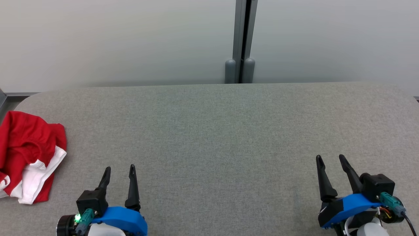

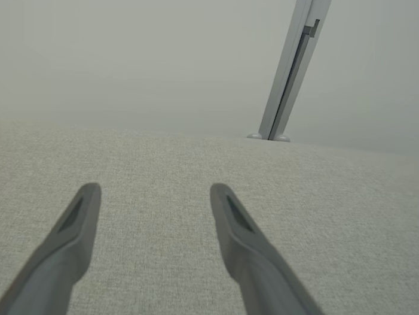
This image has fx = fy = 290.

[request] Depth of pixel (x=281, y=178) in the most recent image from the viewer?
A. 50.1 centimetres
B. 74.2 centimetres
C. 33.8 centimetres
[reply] C.
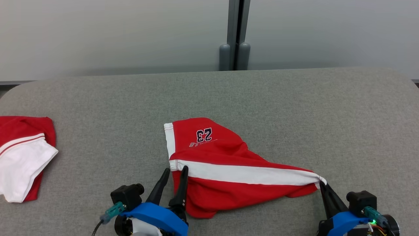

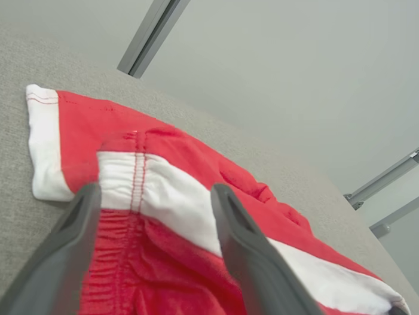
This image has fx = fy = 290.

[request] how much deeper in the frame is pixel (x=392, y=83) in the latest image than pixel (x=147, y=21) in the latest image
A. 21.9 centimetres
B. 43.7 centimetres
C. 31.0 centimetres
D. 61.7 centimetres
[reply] C.
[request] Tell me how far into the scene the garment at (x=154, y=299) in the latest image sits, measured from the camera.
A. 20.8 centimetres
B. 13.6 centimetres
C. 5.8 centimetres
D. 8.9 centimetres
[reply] B.
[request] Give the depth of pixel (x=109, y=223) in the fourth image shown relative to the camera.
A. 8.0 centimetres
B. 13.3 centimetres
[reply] B.
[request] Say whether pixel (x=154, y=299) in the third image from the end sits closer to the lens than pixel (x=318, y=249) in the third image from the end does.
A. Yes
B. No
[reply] A.
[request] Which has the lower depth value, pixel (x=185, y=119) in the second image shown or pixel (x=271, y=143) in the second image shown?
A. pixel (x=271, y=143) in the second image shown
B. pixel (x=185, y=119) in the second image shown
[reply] A.
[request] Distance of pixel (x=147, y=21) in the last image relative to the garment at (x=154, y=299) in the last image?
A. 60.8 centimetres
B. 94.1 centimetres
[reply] A.
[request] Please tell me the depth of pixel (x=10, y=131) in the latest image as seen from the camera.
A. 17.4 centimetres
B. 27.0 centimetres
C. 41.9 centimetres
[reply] A.
